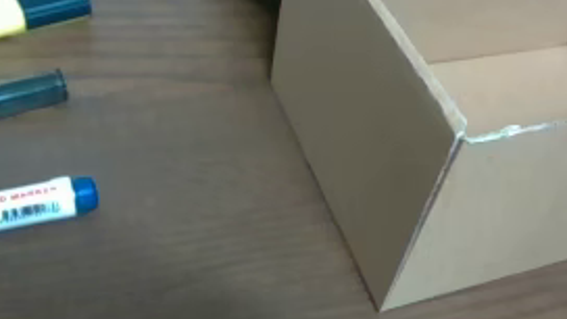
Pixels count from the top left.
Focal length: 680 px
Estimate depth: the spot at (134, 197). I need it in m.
0.280 meters
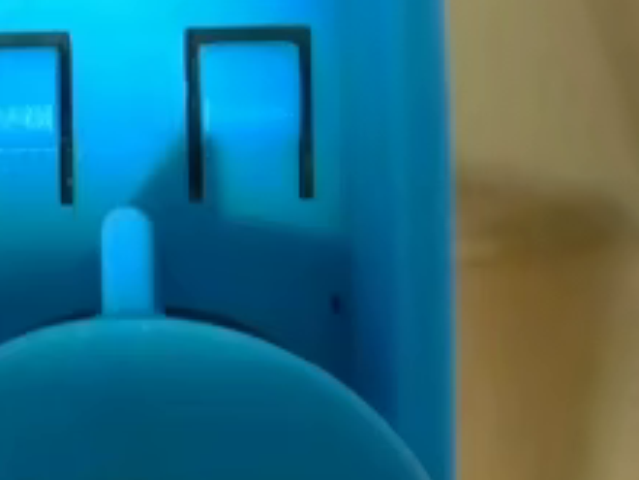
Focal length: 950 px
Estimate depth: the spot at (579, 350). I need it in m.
0.232 meters
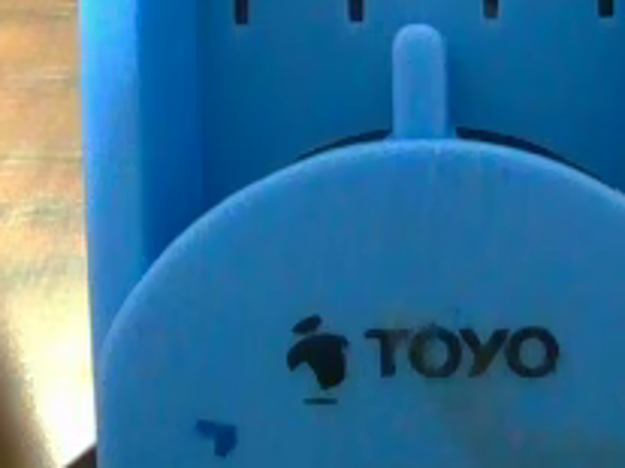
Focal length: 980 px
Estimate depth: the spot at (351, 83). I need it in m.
0.081 meters
